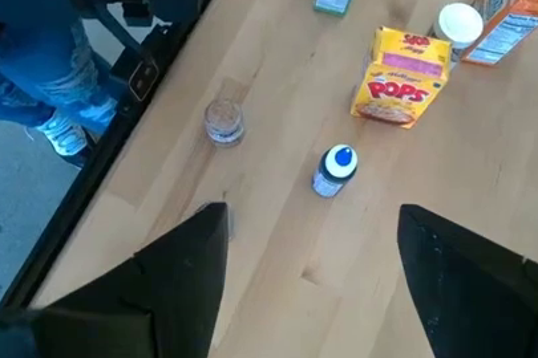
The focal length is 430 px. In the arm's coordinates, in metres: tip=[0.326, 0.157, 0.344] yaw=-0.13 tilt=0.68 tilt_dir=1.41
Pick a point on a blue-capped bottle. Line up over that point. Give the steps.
Blue-capped bottle: at (339, 161)
Where the gripper would land: (279, 276)
Offset right in the image ≈ 0.050 m
Offset up in the image ≈ 0.094 m
Image right, in the arm's axes = (cos(yaw), sin(yaw)) = (cos(-0.13), sin(-0.13)) = (0.992, -0.130)
Image up, in the arm's axes = (-sin(yaw), cos(yaw)) = (0.130, 0.992)
Move = offset right × image right + offset up × image up = 0.050 × (0.992, -0.130) + 0.094 × (0.130, 0.992) = (0.062, 0.087) m
Target = tip + move = (0.326, 0.157) + (0.062, 0.087) = (0.388, 0.244) m
Distance to move = √(0.062² + 0.087²) = 0.107 m
Lined up to begin with (within 0.02 m)? 0.107 ≥ 0.02, so no
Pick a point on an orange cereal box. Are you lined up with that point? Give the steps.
Orange cereal box: at (407, 66)
Where the gripper would land: (279, 276)
Offset right in the image ≈ 0.112 m
Offset up in the image ≈ 0.177 m
Image right, in the arm's axes = (cos(yaw), sin(yaw)) = (cos(-0.13), sin(-0.13)) = (0.992, -0.130)
Image up, in the arm's axes = (-sin(yaw), cos(yaw)) = (0.130, 0.992)
Move = offset right × image right + offset up × image up = 0.112 × (0.992, -0.130) + 0.177 × (0.130, 0.992) = (0.134, 0.161) m
Target = tip + move = (0.326, 0.157) + (0.134, 0.161) = (0.460, 0.318) m
Distance to move = √(0.134² + 0.161²) = 0.209 m
Lined up (within 0.02 m)? 0.209 ≥ 0.02, so no
